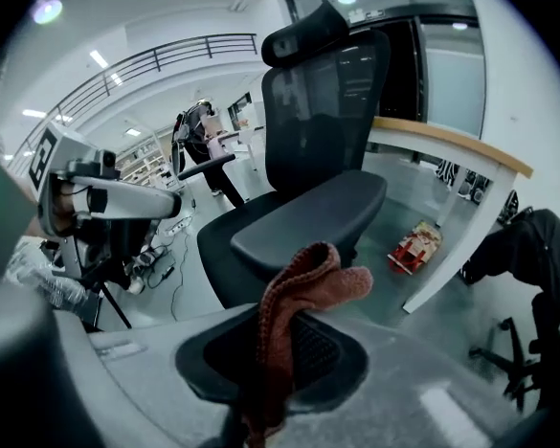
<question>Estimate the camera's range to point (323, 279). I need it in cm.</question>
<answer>8.9</answer>
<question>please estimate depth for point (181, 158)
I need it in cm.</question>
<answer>147.8</answer>
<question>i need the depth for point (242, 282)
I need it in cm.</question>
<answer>35.4</answer>
